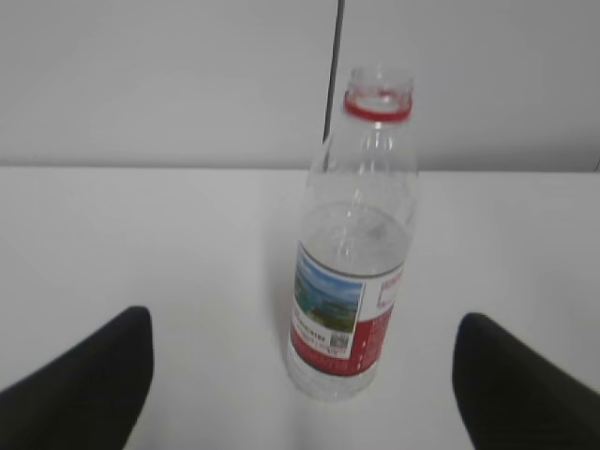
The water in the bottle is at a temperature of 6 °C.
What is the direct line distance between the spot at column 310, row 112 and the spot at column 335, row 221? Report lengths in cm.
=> 34.5 cm
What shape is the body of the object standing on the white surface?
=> It is roughly cylindrical, narrowing towards a neck at the top.
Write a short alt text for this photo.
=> A clear plastic bottle with a red and white label stands uncapped on a white surface, between two dark gripper fingers.
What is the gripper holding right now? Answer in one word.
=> Nothing
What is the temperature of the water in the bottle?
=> The water in the bottle is at 6 °C.
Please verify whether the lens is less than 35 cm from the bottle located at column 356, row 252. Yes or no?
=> yes
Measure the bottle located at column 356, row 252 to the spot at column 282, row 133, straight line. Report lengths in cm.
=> 36.3 cm
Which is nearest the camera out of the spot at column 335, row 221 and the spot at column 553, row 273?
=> the spot at column 335, row 221
